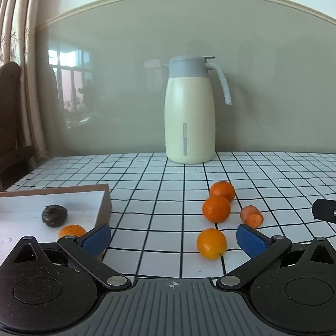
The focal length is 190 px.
1. From the viewpoint of this shot, is the dark fruit seen at <54, 216> under 60 centimeters away?
(A) Yes
(B) No
A
2. Check whether the distance from the camera to the spot at <70, 191> exceeds 10 centimeters.
(A) Yes
(B) No
A
3. What's the depth of the spot at <248, 271> in this frame?
(A) 6 centimeters
(B) 3 centimeters
(C) 1 centimeter
(D) 2 centimeters
A
4. please estimate depth for the shallow box seen at <103, 206>
(A) 25 centimeters
(B) 15 centimeters
A
